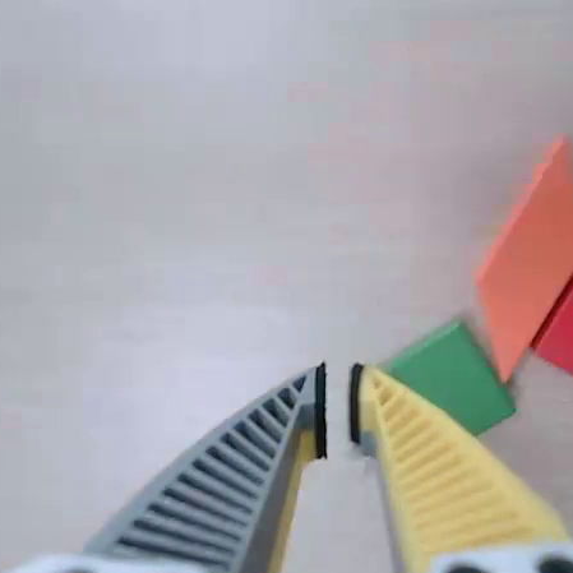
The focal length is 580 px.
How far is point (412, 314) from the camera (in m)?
0.18
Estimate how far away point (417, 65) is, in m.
0.17
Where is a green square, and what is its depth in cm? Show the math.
Position in the image: (452, 382)
Edges: (420, 340), (482, 432)
Apparent span = sqrt((482 - 420)^2 + (432 - 340)^2) = 111 px
Physical span: about 3.5 cm
Distance = focal length * physical span / apparent span = 580 * 3.5 / 111 = 18.3 cm
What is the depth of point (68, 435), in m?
0.21
